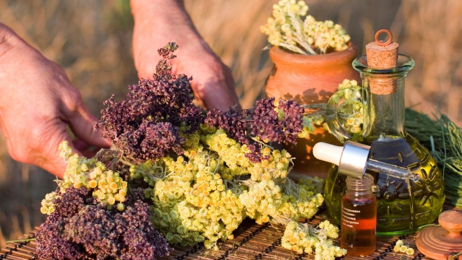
Width of the small brown bottle near (358,217) please. (in mm)
Around 29 mm, I'd say.
will need to grip the cork stopper, how wide is it
(in mm)
Maybe 25 mm.
longest dimension the cork stopper
(in mm)
I'd guess 55 mm.
I need the width of the terracotta clay pot. (in mm)
Best guess: 93 mm.
For the silver dropper cap near (358,160) and the terracotta clay pot, whose distance to the camera is larger?
It would be the terracotta clay pot.
How long do you think the silver dropper cap near (358,160) is in mm?
It's 89 mm long.
Give the true size of the small brown bottle near (358,217) along its longest axis. (in mm)
I make the small brown bottle near (358,217) about 68 mm.
